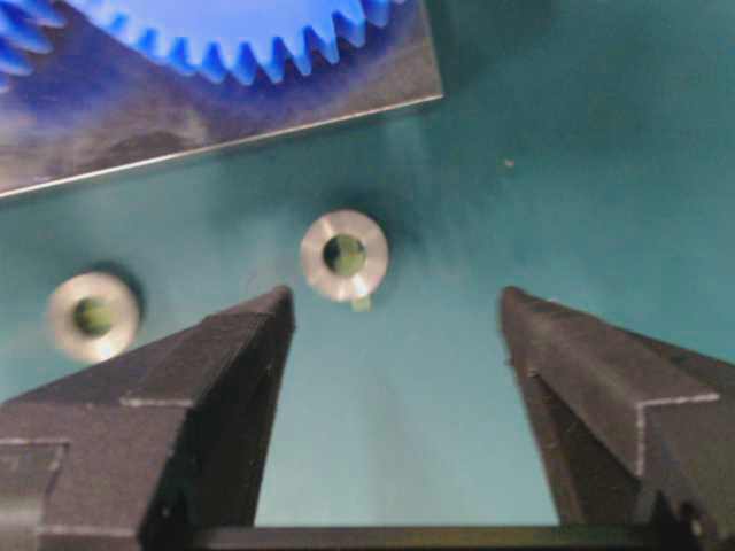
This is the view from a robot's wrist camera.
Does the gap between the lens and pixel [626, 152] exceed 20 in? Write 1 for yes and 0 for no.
0
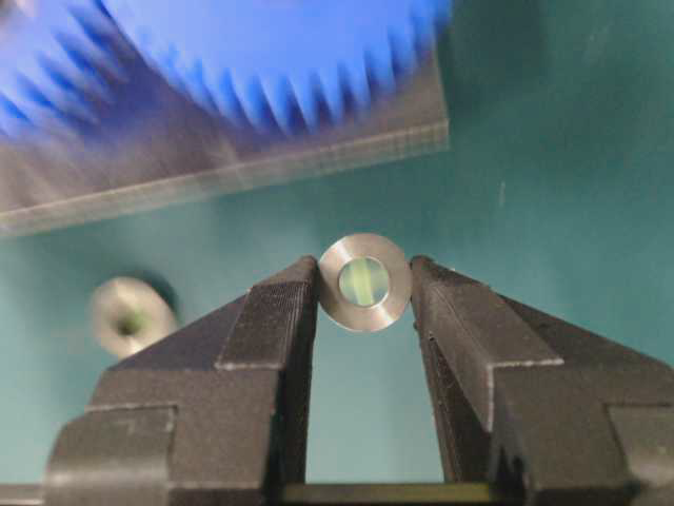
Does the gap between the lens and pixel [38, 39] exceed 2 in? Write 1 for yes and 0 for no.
1
